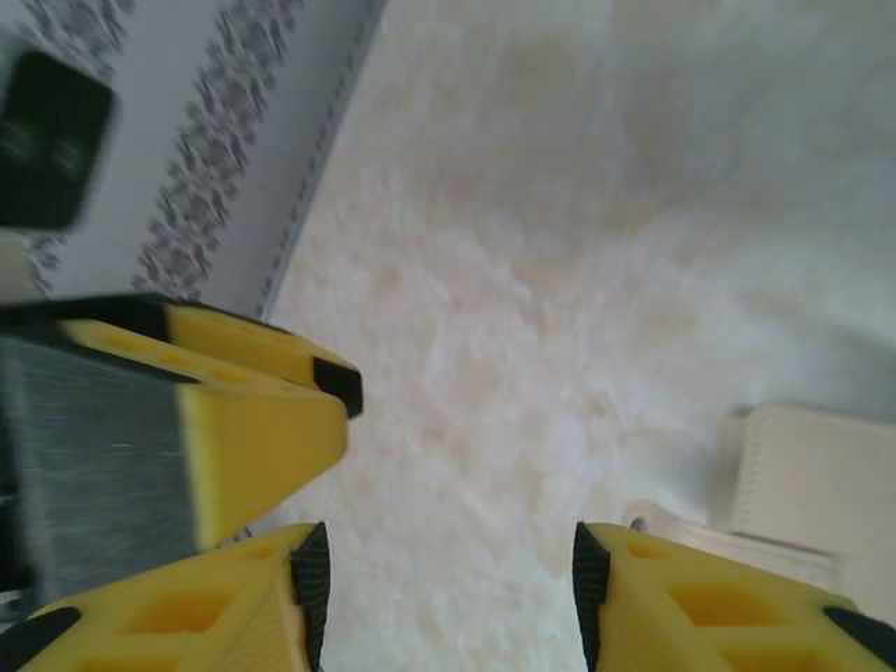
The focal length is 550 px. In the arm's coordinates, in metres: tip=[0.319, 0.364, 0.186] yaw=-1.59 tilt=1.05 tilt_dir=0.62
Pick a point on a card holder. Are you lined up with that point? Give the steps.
Card holder: pixel (819, 475)
Spot straight below the gripper: (775, 532)
Error right in the image ≈ 0.019 m
Error up in the image ≈ 0.020 m
Image right, in the arm's axes = (cos(yaw), sin(yaw)) = (cos(-1.59), sin(-1.59)) = (-0.019, -1.000)
Image up, in the arm's axes = (-sin(yaw), cos(yaw)) = (1.000, -0.019)
Move = error right × image right + error up × image up = 0.019 × (-0.019, -1.000) + 0.020 × (1.000, -0.019) = (0.020, -0.019) m
New position = tip + move = (0.319, 0.364) + (0.020, -0.019) = (0.339, 0.345) m
Distance to move = √(0.020² + (-0.019)²) = 0.028 m
Lined up (within 0.02 m)? 0.028 ≥ 0.02, so no
